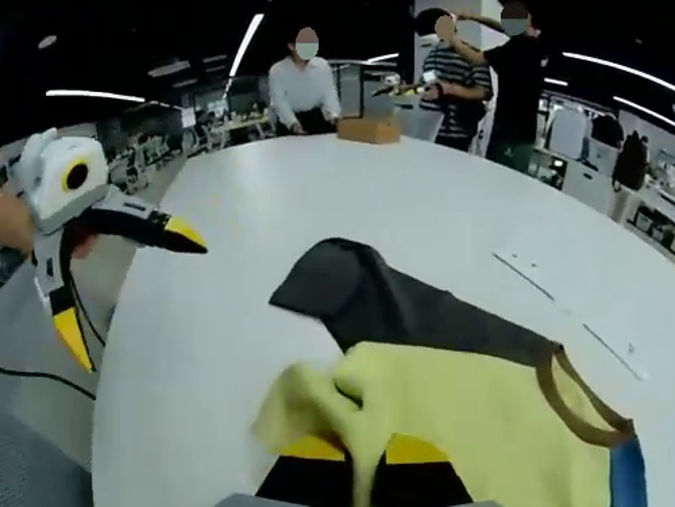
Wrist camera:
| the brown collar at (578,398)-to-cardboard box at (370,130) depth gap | 1023 mm |
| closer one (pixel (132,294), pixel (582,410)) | Pixel (582,410) |
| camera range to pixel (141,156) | 3795 mm |
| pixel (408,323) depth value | 271 mm |
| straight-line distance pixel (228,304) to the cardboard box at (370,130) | 1096 mm |
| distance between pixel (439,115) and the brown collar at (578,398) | 1392 mm |
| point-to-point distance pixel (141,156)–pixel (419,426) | 5284 mm |
